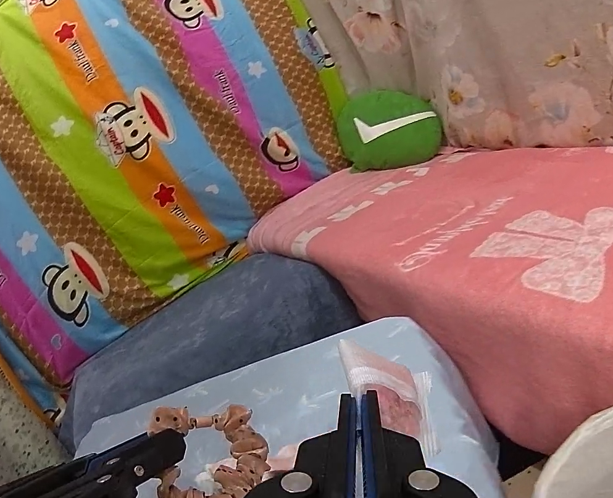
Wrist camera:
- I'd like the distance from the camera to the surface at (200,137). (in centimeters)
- About 104.9 cm
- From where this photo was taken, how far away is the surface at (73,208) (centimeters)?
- About 88.5 cm
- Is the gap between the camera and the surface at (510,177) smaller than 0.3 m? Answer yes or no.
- No
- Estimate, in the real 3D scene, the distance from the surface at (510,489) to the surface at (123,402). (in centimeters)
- About 72.3 cm
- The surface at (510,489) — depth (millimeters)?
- About 397 mm
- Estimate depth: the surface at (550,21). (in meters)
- About 0.656 m
